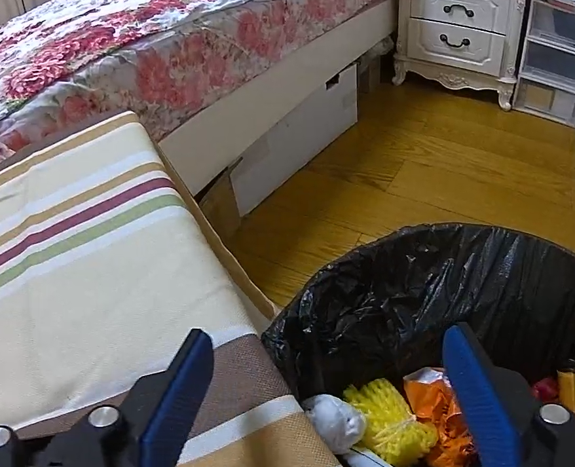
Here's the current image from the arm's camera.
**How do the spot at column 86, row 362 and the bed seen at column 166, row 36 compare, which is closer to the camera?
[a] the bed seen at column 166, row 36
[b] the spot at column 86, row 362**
b

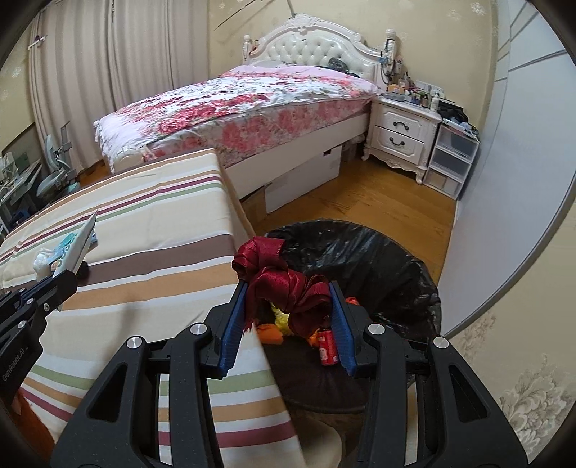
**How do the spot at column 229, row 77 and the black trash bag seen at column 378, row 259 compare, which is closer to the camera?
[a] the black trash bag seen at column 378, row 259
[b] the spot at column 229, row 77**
a

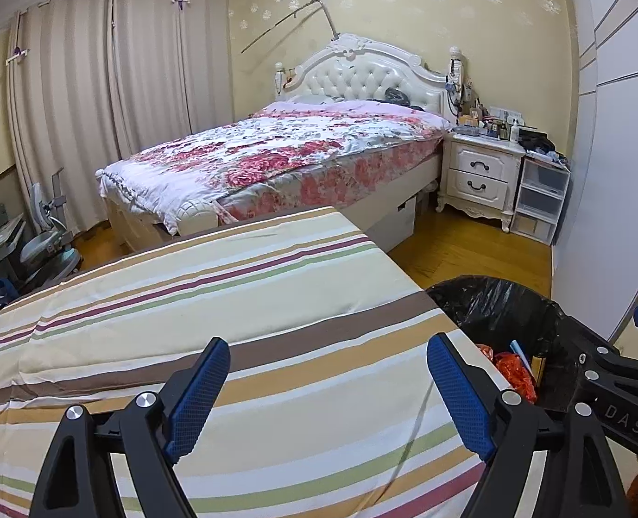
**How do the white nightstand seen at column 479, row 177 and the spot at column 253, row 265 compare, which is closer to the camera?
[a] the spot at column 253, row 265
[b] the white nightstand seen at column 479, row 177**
a

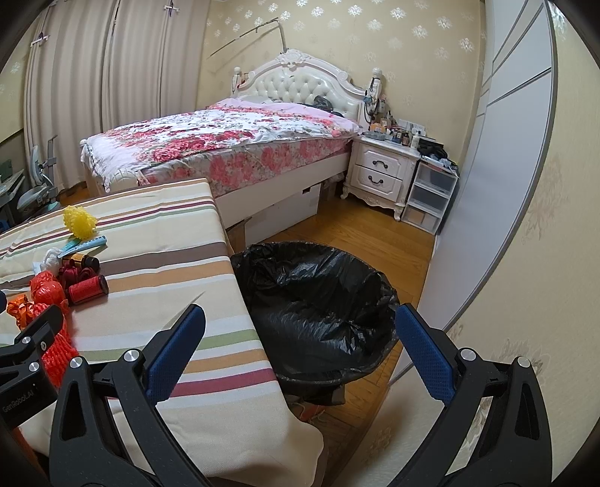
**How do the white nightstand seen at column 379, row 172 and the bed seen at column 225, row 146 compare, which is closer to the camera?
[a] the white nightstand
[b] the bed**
b

